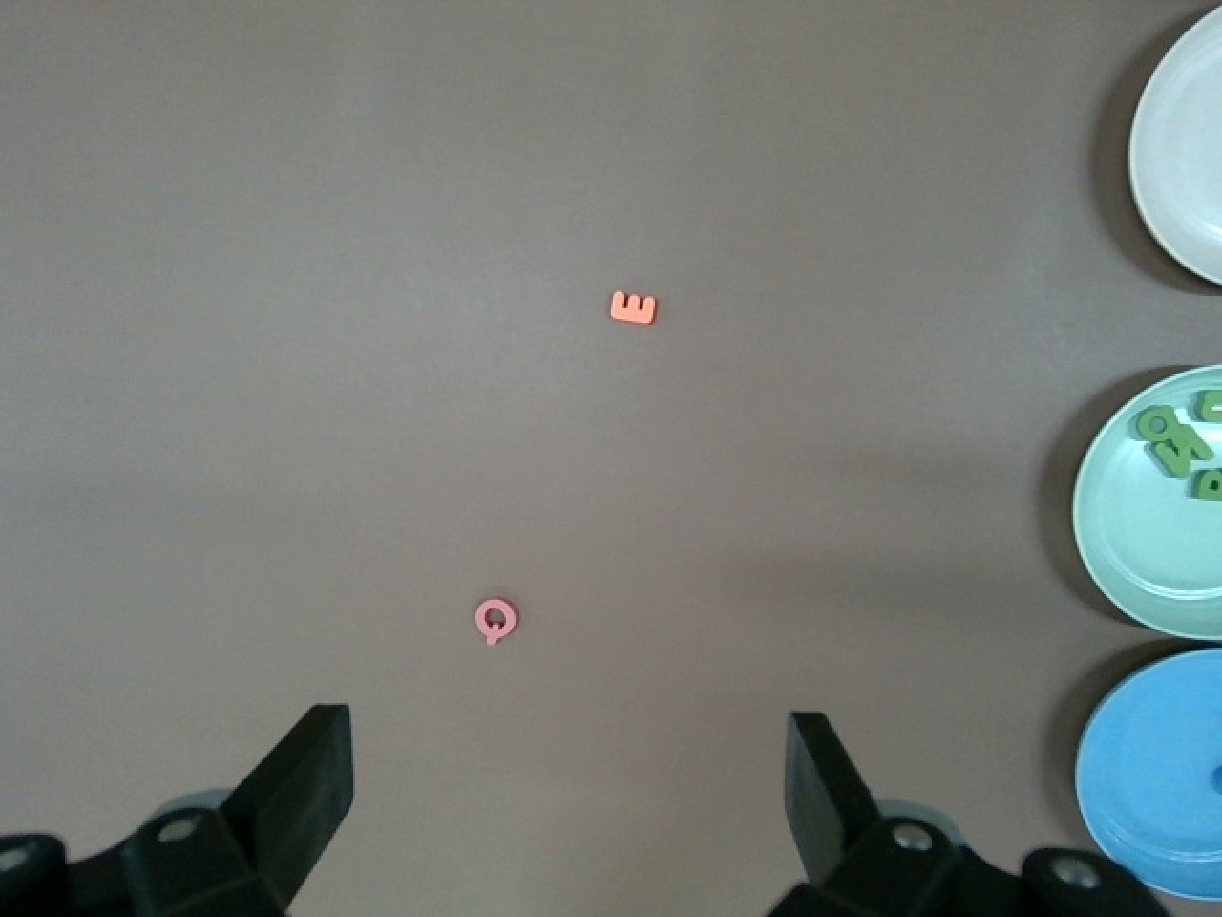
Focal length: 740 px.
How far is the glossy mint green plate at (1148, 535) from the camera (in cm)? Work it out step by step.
True span ≈ 17.1 cm
Edge pixels: (1147, 390), (1147, 623)
Span in the image = 623 - 390 = 233 px
Distance = focal length × true span / span in the image = 740 × 17.1 / 233 = 54.3 cm
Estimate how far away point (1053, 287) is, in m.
0.53
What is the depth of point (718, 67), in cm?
53.7
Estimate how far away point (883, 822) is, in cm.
11.1
